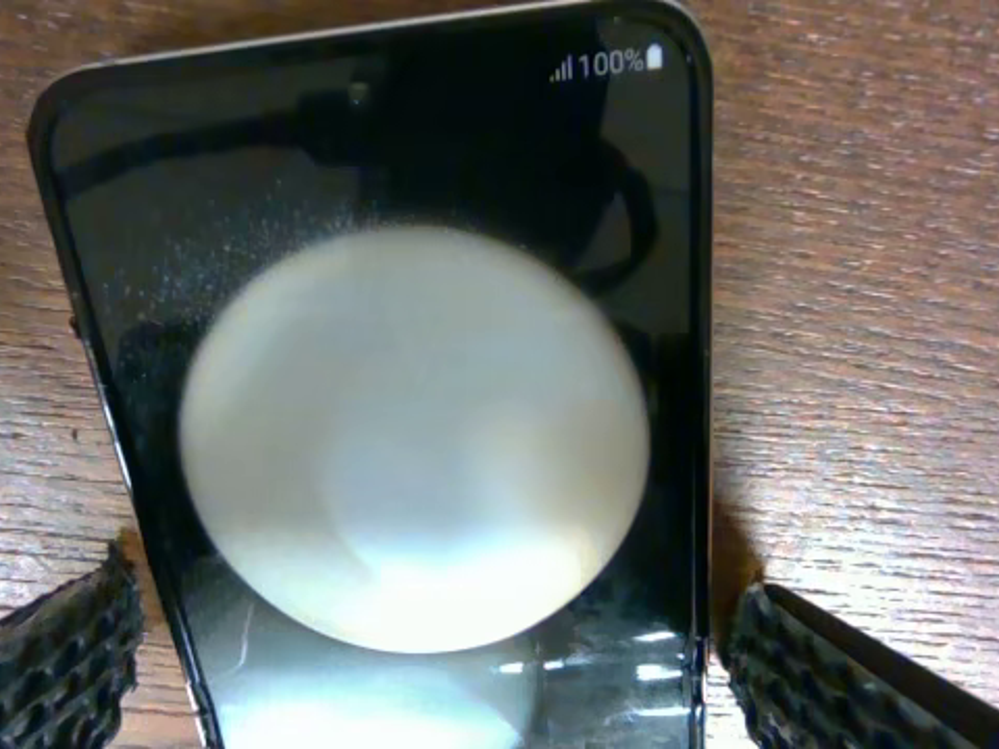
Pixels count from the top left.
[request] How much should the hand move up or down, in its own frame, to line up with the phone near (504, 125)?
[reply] Up by 6.4 cm.
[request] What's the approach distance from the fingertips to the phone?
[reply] Roughly 0.9 cm.
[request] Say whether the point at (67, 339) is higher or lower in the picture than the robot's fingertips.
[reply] Higher.
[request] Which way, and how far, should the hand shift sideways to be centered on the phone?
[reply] Right by 0.7 cm.
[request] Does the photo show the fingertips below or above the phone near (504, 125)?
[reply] Below.
